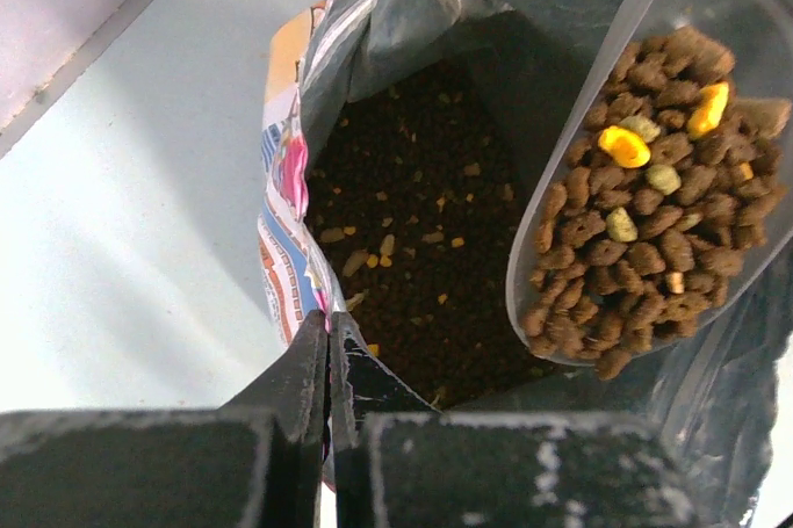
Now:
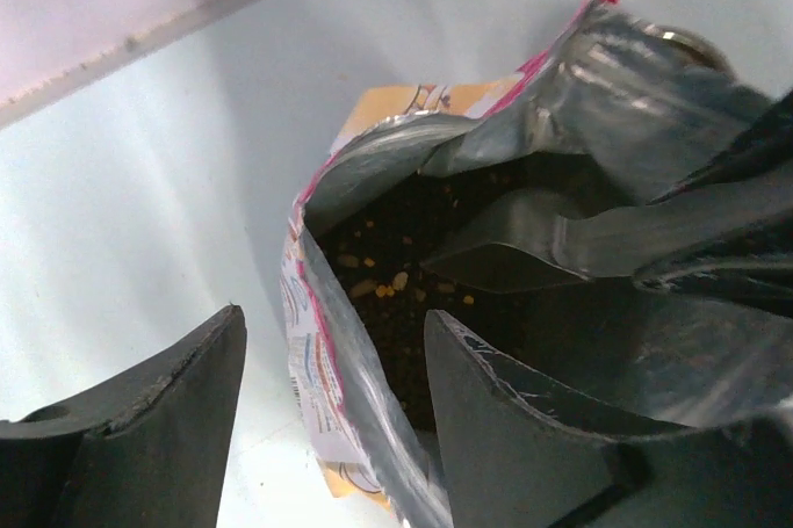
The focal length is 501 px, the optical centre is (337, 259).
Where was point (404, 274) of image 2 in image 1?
[390, 236]
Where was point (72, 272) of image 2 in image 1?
[57, 345]
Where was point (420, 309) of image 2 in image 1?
[414, 267]
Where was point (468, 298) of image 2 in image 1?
[457, 241]
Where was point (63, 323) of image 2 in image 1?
[65, 399]
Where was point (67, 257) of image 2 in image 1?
[47, 332]
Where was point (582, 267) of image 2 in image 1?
moved
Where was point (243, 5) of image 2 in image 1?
[135, 15]
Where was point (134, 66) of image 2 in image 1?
[47, 116]
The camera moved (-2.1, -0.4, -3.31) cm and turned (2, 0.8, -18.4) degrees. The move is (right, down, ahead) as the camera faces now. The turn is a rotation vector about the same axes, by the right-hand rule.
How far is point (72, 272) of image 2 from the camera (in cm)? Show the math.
In image 1: (57, 345)
Lens distortion: small
Without the rotation = (57, 345) rotated by (-2, -0.8, 18.4) degrees = (31, 268)
Shift in x = 31 - 72 = -41 px
Pixels from centre = 31 - 337 = -306 px
Depth = (focal length * move right - pixels from centre * move ahead) / shift = (501 * (-2.1) - (-306) * (-3.31)) / (-41) = (-1052.1 - 1012.86) / (-41) = -2064.96 / (-41) = 50.4 cm
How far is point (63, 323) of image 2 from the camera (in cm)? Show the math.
In image 1: (65, 399)
Lens distortion: small
Without the rotation = (65, 399) rotated by (-2, -0.8, 18.4) degrees = (20, 323)
Shift in x = 20 - 63 = -43 px
Pixels from centre = 20 - 337 = -317 px
Depth = (focal length * move right - pixels from centre * move ahead) / shift = (501 * (-2.1) - (-317) * (-3.31)) / (-43) = (-1052.1 - 1049.27) / (-43) = -2101.37 / (-43) = 48.9 cm
